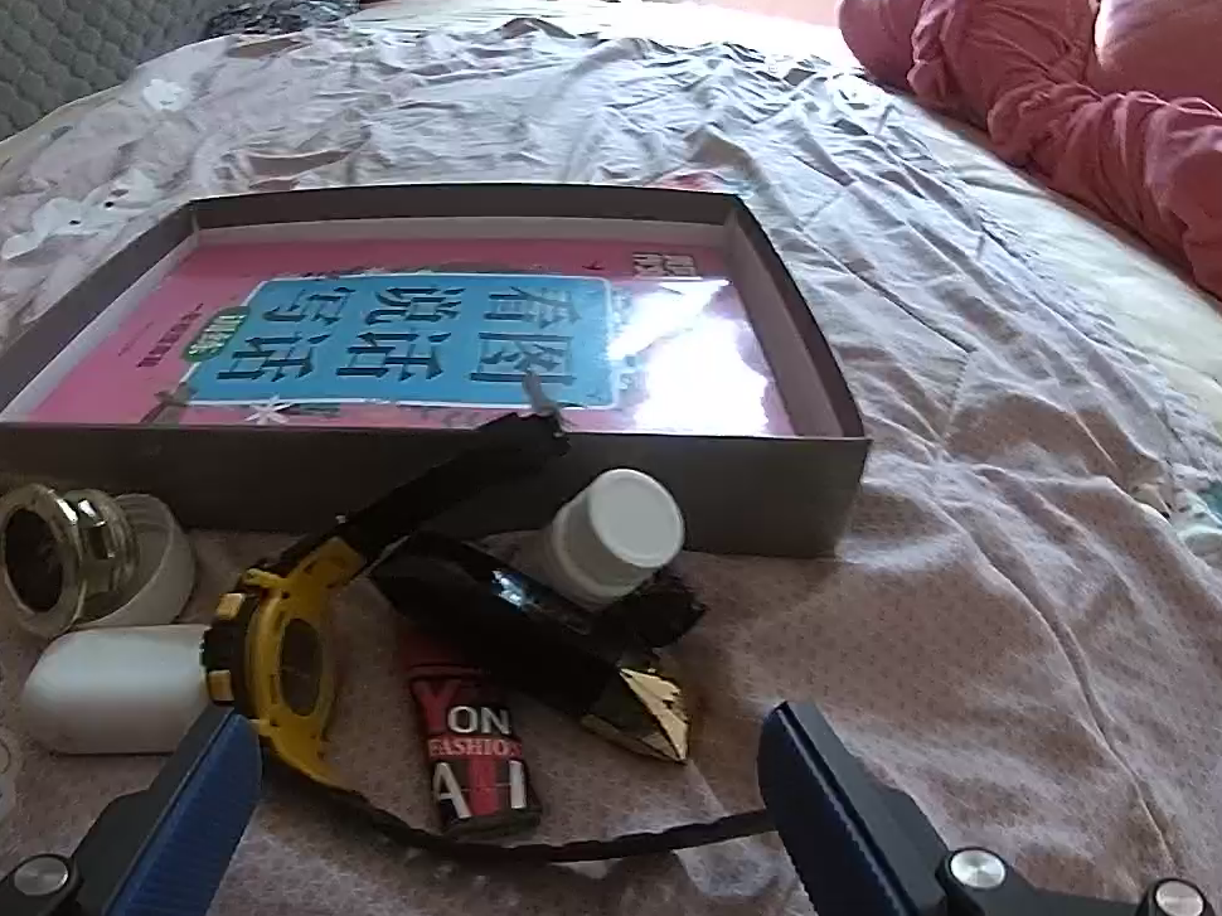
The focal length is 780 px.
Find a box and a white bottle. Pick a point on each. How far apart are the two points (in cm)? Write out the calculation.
Box: pixel (266, 362), depth ≈ 29.5 cm
White bottle: pixel (616, 532), depth ≈ 17.5 cm
Difference in the image plane ≈ 13.8 cm
Depth difference = 29.5 − 17.5 = 12.0 cm
Distance = √(difference in the image plane² + depth difference²) = √(13.8² + 12.0²) = 18.3 cm
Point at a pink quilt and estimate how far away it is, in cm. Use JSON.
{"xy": [994, 38], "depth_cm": 65.0}
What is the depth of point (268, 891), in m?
0.140
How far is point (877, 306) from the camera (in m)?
0.346
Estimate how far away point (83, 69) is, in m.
0.913
